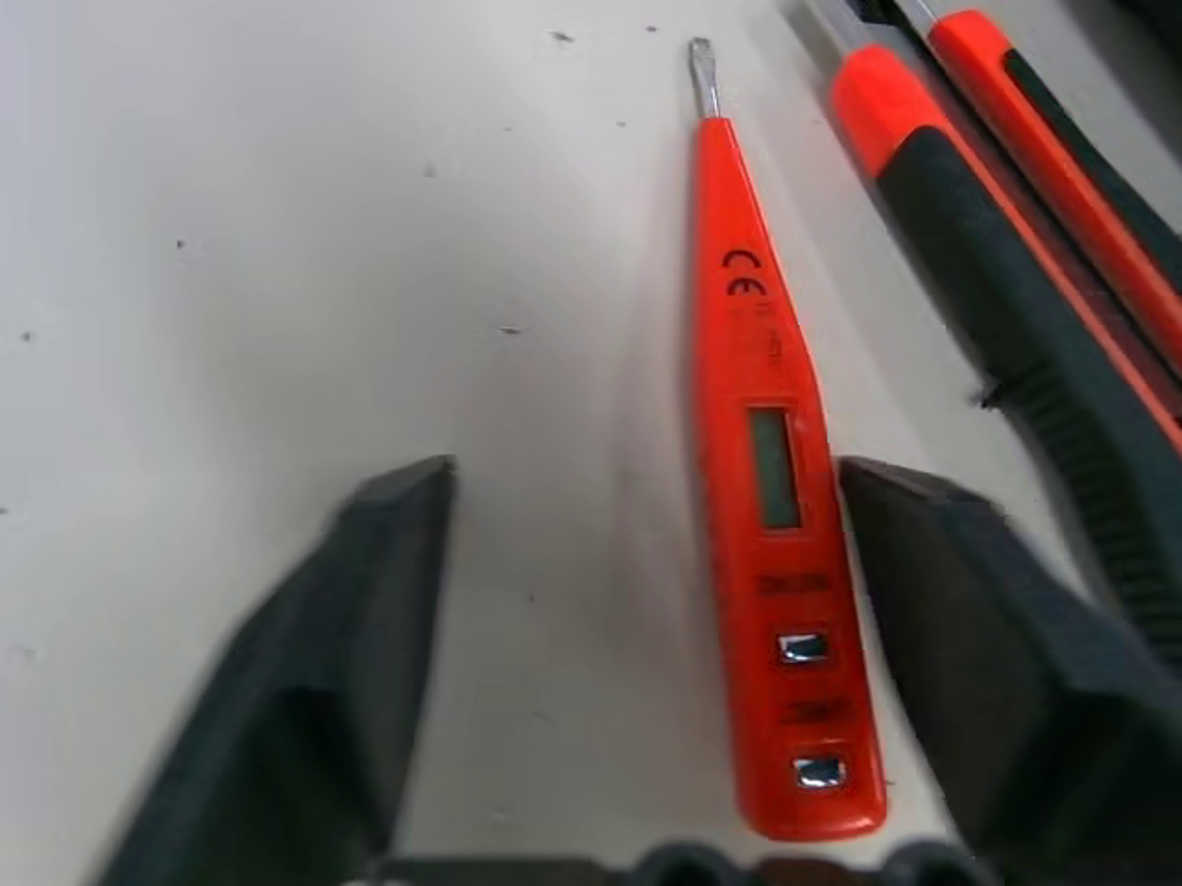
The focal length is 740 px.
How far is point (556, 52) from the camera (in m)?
0.123
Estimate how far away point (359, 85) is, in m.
0.117
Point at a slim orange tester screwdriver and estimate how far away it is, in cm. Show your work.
Pixel: (769, 499)
Endpoints: (700, 448), (824, 430)
Apparent size = √((824 − 700)² + (448 − 430)²) = 125 px
Real size ≈ 1.6 cm
Distance = focal length × real size / apparent size = 740 × 1.6 / 125 = 9.5 cm
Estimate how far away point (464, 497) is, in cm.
9.9
